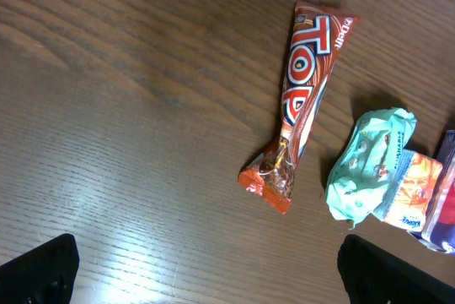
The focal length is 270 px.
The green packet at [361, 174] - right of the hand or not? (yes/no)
Yes.
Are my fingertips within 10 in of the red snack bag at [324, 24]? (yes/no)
Yes.
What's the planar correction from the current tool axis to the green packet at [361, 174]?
5.4 in to the right and 2.0 in down.
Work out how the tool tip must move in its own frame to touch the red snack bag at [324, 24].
3.5 in to the right, 2.7 in up and 6.3 in forward.
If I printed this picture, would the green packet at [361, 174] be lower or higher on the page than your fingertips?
Higher.
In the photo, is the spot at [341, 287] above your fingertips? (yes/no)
No.
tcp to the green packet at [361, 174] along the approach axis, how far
Approximately 5.5 in.
